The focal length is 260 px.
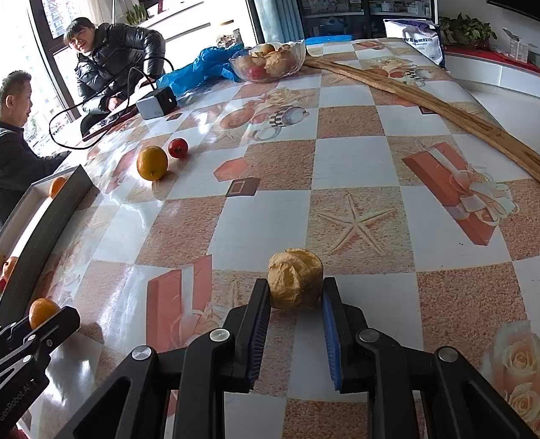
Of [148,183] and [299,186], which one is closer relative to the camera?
[299,186]

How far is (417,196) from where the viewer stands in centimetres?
15.1

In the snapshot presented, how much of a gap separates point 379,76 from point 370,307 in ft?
0.95

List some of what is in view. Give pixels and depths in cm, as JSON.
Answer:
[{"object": "wrapped fruit", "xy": [295, 283], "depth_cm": 10.3}, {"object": "table", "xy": [206, 121], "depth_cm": 31.1}]

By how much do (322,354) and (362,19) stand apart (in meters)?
1.91

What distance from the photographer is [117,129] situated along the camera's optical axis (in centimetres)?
44.1

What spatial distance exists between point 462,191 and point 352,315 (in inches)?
5.10

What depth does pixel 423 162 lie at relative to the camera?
0.17 metres

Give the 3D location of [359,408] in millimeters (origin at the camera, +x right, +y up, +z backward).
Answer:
(36, -81, -85)

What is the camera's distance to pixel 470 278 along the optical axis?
10.6cm

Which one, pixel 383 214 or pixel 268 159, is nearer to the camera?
pixel 383 214

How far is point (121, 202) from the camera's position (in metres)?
0.24

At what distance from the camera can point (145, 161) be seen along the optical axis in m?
0.23

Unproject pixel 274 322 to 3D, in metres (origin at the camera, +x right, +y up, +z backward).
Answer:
(0.001, -0.051, -0.124)

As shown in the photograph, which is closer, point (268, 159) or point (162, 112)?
point (268, 159)

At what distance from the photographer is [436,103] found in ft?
0.67

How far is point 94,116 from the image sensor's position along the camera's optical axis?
3.980 feet

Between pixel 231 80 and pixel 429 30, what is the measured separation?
1.40m
